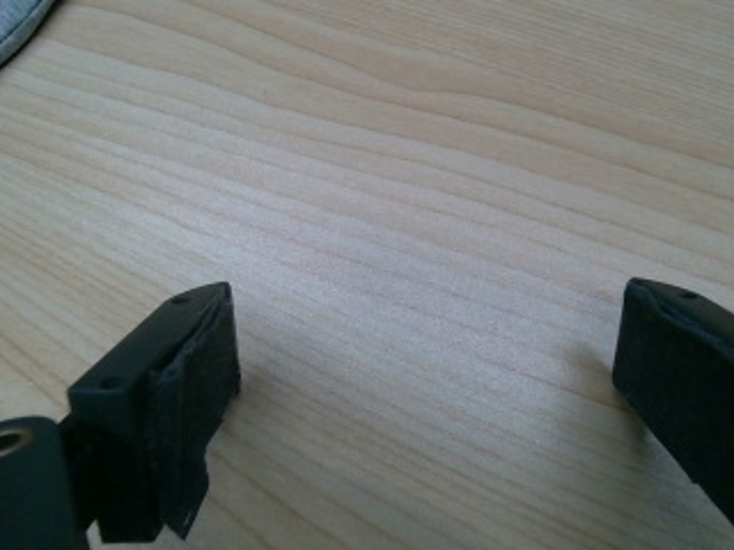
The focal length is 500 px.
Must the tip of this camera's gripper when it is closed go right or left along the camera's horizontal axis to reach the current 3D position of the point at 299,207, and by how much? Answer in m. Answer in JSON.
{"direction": "left", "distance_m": 0.029}

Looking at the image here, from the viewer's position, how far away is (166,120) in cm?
13.8

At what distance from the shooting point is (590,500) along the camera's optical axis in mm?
88

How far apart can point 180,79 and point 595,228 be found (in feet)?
0.40

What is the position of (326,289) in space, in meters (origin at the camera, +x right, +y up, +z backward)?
(-0.009, -0.003, -0.111)

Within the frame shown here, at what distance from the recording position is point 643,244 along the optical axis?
0.11 metres

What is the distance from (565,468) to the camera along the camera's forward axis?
0.09m

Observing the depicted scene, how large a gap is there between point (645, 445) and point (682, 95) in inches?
3.97

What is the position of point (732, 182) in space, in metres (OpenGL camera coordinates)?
(0.092, 0.023, -0.121)

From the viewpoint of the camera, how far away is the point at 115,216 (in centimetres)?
12.3

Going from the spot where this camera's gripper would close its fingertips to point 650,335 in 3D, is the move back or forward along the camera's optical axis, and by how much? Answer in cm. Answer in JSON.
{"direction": "back", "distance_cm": 3.6}

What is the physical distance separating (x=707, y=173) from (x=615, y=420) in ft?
0.23

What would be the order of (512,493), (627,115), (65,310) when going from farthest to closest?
(627,115) > (65,310) > (512,493)

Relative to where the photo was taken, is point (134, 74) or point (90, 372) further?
point (134, 74)

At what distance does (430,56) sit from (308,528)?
0.13 m

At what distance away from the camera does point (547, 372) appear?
0.10 m

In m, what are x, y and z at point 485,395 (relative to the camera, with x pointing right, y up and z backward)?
(0.023, -0.024, -0.098)

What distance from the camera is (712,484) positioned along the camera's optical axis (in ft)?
0.21

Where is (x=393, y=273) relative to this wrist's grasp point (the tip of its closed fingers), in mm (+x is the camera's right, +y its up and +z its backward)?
(-7, 7, 0)

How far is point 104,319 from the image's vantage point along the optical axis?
11.0 centimetres

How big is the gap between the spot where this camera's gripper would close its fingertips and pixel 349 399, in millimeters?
28

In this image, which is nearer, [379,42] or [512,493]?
[512,493]

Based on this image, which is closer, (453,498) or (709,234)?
(453,498)

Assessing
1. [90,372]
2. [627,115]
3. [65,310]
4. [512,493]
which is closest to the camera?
[90,372]

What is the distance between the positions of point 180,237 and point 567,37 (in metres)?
0.13

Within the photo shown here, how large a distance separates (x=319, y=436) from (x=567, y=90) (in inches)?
4.51

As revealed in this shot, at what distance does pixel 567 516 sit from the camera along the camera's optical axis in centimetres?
8.7
